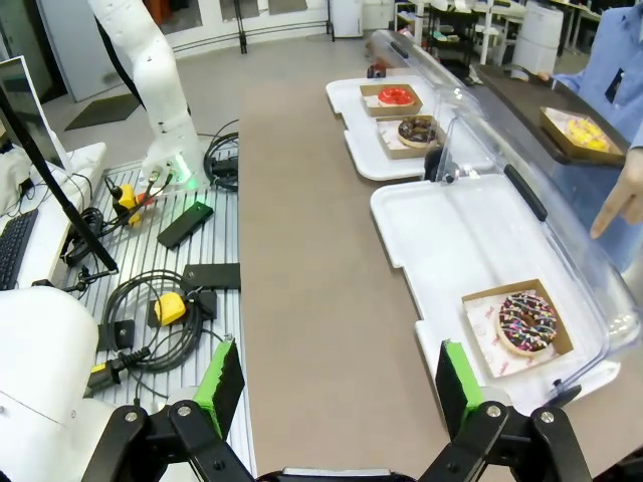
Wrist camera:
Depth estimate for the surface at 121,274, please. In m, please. 0.777 meters
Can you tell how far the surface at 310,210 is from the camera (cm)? 67.1 centimeters
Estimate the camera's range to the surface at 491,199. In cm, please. 66.1 centimeters
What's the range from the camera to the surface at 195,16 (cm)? 347.9 centimeters
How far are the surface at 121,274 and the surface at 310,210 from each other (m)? 0.493 meters
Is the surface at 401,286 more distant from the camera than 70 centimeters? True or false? False
